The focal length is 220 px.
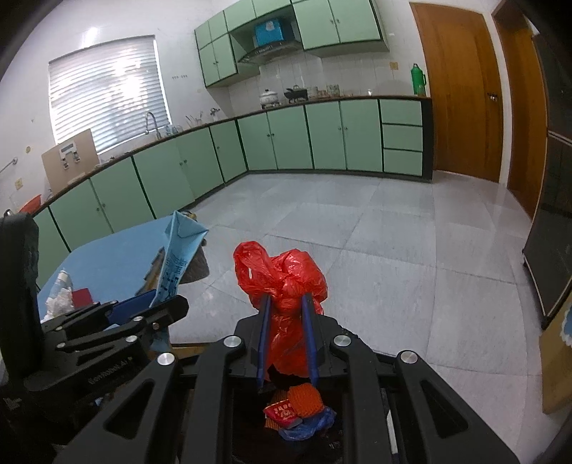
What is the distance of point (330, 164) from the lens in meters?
2.005

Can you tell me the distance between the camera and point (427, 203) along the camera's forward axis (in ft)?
4.266

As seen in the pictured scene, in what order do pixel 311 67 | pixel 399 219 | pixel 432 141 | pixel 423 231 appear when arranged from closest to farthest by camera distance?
pixel 423 231 → pixel 399 219 → pixel 432 141 → pixel 311 67

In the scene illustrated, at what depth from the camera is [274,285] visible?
4.90 inches

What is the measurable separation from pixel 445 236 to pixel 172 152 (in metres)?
2.190

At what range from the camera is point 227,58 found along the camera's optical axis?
1.859 meters

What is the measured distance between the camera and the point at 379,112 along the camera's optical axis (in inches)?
58.06

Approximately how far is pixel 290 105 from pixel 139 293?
2140 mm

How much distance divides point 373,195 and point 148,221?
6.157 feet

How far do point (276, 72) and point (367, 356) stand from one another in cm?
297.5

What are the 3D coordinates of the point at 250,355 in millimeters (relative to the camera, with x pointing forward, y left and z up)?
(74, 14, -43)

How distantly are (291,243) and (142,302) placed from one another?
3.415 ft

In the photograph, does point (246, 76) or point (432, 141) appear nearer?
point (432, 141)

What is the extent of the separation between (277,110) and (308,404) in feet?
7.566

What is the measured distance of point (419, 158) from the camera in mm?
1510

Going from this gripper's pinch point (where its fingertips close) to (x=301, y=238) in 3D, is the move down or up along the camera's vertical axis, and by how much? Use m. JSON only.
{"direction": "up", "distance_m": 0.060}

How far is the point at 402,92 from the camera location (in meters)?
1.611

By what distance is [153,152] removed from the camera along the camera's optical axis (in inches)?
60.42

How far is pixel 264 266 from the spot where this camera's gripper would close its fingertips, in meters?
0.027

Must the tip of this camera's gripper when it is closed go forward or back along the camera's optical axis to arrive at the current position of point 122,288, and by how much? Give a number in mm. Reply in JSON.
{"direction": "forward", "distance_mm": 134}

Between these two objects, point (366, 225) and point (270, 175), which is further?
point (270, 175)

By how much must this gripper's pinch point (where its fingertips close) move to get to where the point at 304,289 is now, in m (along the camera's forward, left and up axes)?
(-0.006, -0.009, 0.010)

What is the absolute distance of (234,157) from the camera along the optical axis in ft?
7.797

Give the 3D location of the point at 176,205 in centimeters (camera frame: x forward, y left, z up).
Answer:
(185.8, 104.2, 35.5)

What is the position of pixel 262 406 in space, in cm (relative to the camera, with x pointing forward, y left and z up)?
(43.6, 6.2, -41.0)

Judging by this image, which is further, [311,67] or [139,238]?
[311,67]

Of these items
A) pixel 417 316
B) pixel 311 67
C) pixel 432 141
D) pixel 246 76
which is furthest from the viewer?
pixel 246 76
